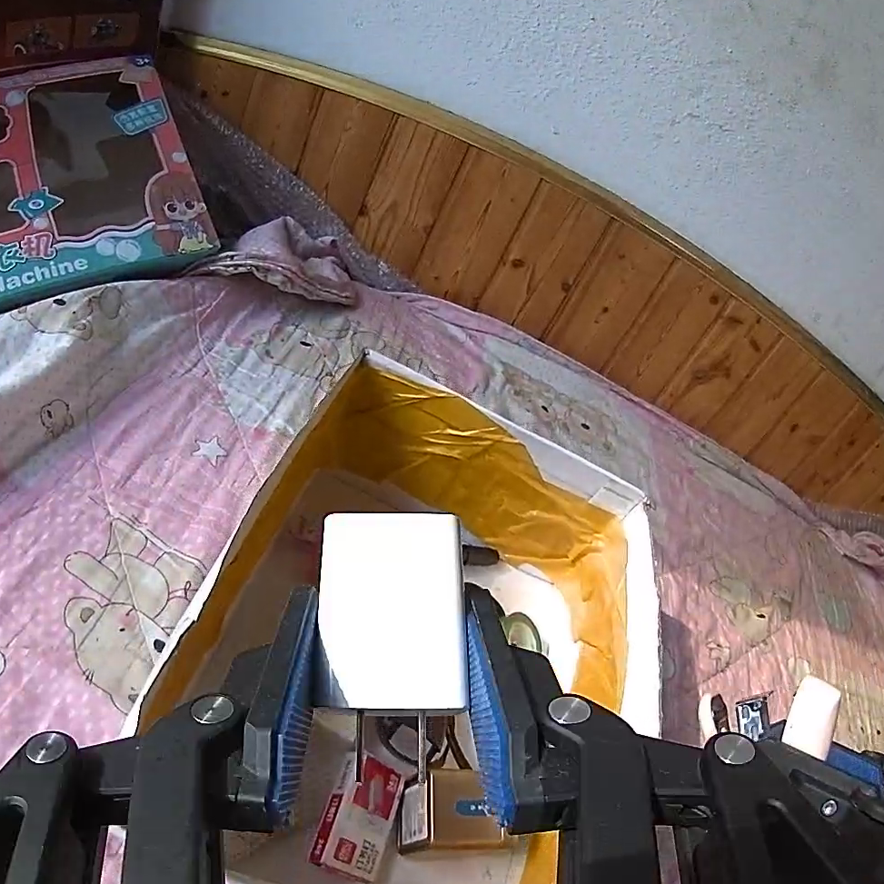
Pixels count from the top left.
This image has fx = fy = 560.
The white plug adapter near (390, 614) appears at a camera distance of 11 cm.
The white plug adapter near (390, 614) is approximately 3 cm in width.
